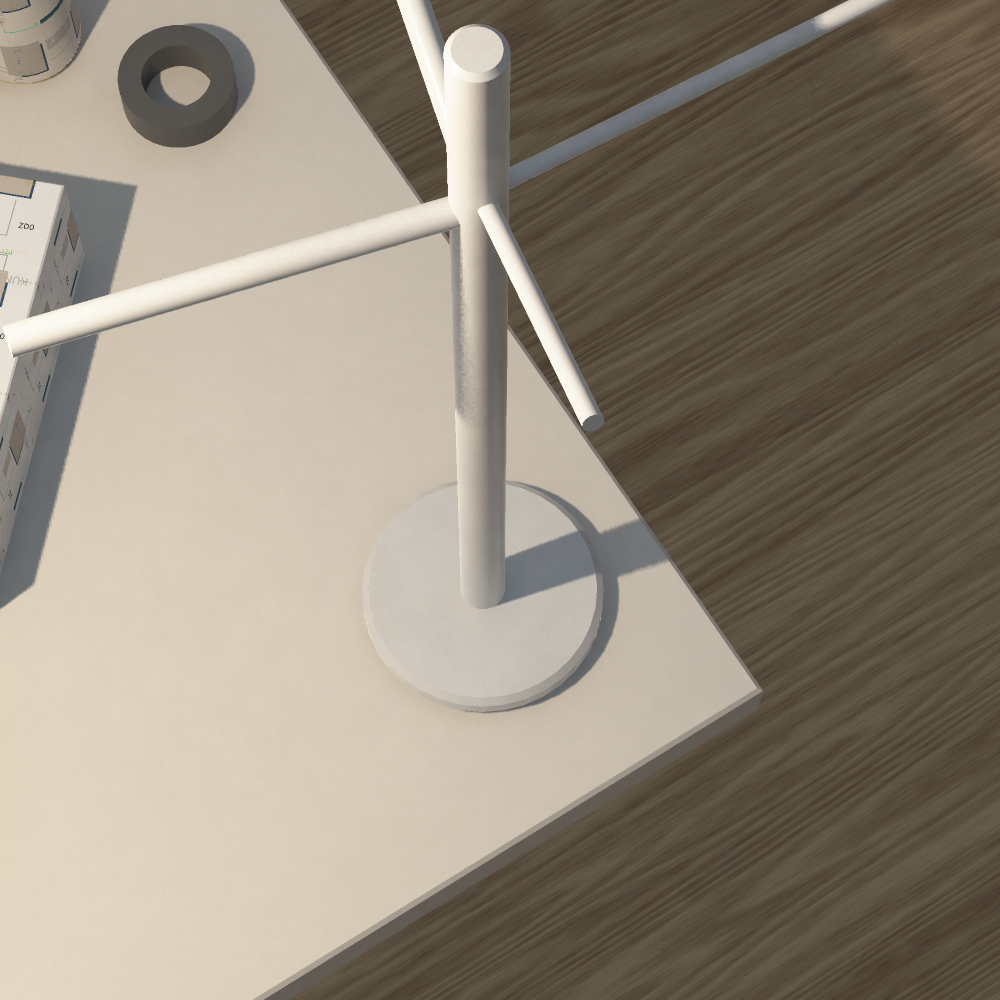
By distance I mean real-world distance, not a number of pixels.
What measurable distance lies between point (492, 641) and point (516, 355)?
140mm

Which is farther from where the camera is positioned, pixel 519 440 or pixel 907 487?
pixel 907 487

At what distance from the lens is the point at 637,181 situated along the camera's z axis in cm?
230.1

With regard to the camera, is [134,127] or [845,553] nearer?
[134,127]

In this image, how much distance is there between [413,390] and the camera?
4.295 ft

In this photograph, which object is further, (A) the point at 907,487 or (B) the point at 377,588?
(A) the point at 907,487

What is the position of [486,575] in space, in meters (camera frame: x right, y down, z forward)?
(-0.006, 0.031, 1.218)

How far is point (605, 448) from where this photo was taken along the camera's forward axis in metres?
2.220

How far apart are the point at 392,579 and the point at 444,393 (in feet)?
0.316

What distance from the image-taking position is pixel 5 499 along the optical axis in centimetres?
126.2

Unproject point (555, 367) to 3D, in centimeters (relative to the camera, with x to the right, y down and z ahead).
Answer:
(1.6, -3.9, 85.8)

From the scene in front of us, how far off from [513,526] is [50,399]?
0.217 metres

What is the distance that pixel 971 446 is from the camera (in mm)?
2221

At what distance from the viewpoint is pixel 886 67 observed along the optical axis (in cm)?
233.8

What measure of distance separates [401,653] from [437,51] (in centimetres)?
39.8

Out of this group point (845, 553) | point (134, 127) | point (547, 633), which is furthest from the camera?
point (845, 553)

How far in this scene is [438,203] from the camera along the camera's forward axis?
91.5 cm

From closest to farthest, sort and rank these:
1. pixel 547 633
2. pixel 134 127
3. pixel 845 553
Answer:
pixel 547 633 → pixel 134 127 → pixel 845 553

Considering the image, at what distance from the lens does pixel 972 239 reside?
2.283 meters

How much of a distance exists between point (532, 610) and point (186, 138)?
279mm

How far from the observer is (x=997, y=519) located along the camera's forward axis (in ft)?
7.218

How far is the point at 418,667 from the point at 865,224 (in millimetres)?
1125

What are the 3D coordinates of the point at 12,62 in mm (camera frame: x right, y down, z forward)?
(-223, -200, 1341)
